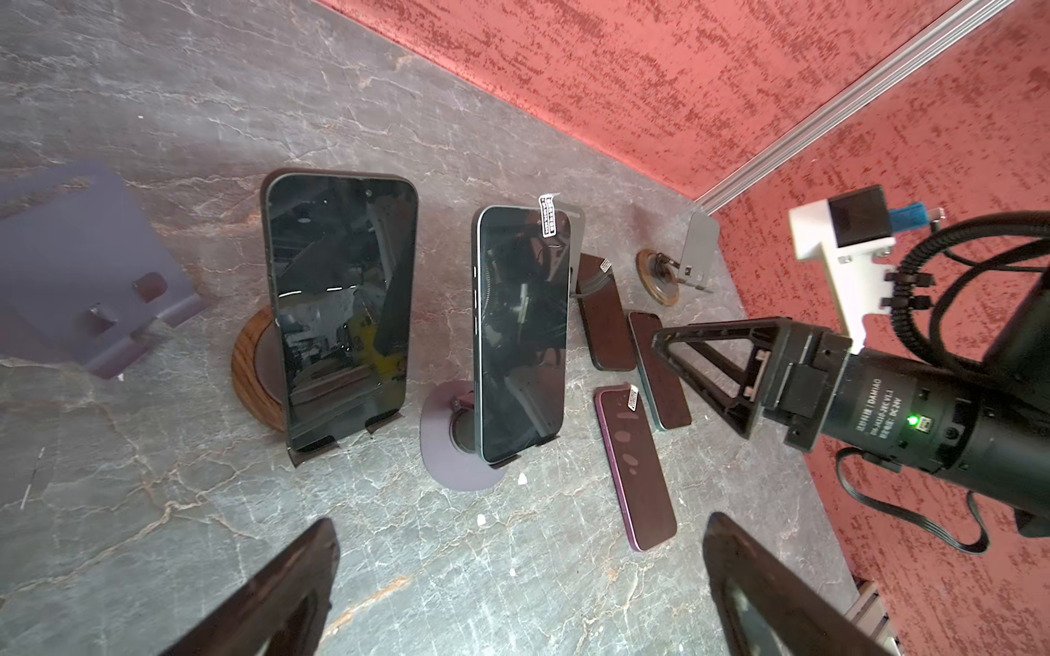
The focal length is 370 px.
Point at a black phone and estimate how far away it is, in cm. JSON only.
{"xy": [607, 331], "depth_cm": 45.0}
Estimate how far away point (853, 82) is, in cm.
65.0
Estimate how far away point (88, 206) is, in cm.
16.5
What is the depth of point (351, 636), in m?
0.214
